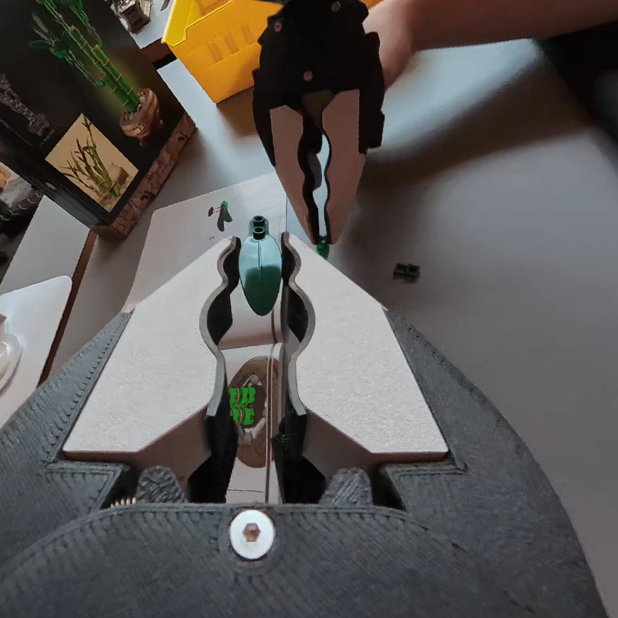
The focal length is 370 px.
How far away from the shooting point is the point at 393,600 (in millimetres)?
49

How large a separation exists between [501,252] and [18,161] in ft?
1.39

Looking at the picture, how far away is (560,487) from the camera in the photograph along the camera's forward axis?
201 mm

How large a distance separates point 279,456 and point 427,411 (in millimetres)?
192

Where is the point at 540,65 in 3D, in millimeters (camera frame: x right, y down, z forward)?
(188, -203, 319)

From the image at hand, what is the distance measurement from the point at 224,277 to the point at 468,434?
70mm

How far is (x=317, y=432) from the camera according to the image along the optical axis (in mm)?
72

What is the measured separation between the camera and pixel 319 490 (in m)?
0.23

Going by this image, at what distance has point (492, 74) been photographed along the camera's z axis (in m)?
0.33

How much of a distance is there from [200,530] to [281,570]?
0.01 meters

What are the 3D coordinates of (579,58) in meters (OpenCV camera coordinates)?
(0.195, -0.186, 0.286)

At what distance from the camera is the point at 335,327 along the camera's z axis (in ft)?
0.30

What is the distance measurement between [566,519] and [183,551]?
55mm

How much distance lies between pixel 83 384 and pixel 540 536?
0.08 meters

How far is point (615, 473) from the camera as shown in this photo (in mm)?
198

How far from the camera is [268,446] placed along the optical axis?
0.25 metres

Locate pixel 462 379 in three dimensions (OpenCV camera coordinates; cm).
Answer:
(3.0, 1.4, 8.3)

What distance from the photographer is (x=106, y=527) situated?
51 mm
